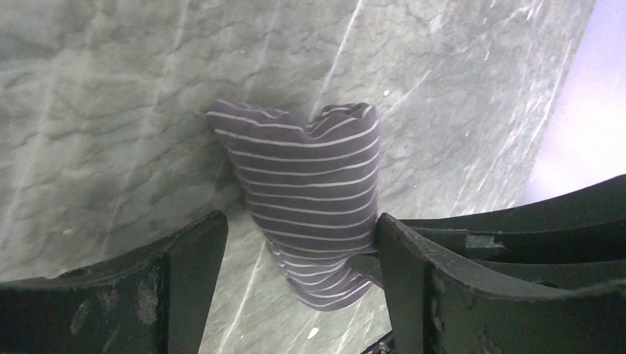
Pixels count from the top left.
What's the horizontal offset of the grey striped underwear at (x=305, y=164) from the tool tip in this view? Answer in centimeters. It's 0.3 centimetres right.
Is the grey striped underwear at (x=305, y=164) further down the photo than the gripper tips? No.
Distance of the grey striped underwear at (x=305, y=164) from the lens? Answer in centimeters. 12.6 centimetres.
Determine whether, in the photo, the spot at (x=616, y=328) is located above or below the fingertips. In the photo, the spot at (x=616, y=328) is below the fingertips.
